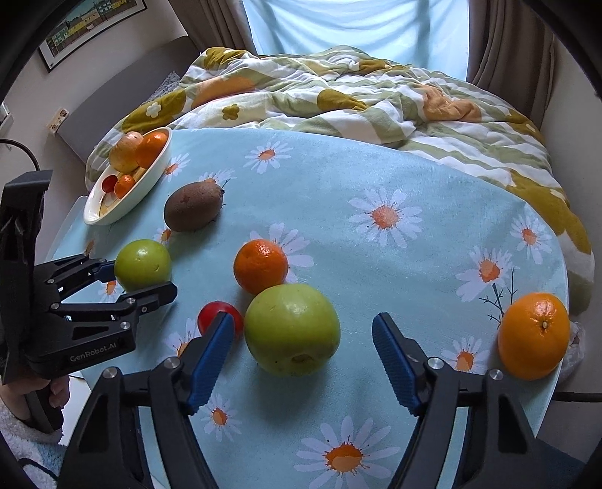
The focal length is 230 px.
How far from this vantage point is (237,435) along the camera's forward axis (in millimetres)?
120

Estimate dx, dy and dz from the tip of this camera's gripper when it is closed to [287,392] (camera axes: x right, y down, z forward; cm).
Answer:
(-1.1, 5.1, 0.2)

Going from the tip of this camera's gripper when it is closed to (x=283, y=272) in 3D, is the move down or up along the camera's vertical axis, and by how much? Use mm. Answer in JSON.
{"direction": "up", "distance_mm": 26}

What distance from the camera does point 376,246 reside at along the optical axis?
166 millimetres

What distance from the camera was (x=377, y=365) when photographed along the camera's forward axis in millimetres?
130

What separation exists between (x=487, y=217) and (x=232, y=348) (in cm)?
24.0

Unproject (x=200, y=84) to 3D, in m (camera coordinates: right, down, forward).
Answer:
(-0.409, -0.700, 0.671)

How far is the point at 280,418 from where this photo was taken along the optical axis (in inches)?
4.86

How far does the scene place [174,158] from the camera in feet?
0.950

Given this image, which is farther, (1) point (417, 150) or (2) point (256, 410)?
(1) point (417, 150)

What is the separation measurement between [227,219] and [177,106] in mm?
883

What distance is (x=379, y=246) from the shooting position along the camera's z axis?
0.166 m

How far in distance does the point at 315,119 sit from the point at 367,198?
346mm

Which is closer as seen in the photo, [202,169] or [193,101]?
[202,169]

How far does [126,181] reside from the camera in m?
0.242

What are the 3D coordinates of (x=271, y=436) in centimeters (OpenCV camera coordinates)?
(-2.0, 11.8, 11.8)

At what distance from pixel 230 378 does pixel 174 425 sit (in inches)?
4.15

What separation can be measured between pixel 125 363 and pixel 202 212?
0.554 ft

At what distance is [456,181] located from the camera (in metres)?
0.179

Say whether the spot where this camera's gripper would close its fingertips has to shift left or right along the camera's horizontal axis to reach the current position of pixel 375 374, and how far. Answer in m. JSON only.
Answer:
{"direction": "right", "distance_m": 0.045}

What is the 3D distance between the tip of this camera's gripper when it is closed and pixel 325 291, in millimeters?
35

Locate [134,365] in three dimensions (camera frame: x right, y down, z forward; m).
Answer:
(-0.156, 0.101, 0.155)

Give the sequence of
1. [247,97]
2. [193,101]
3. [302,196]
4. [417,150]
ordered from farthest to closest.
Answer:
[193,101] > [247,97] > [417,150] > [302,196]

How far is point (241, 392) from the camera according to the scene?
13.6cm

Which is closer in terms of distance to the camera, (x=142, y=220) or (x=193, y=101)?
(x=142, y=220)

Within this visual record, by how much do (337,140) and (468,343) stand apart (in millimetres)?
232

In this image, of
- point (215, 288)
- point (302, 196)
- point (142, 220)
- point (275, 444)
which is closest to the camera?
point (275, 444)
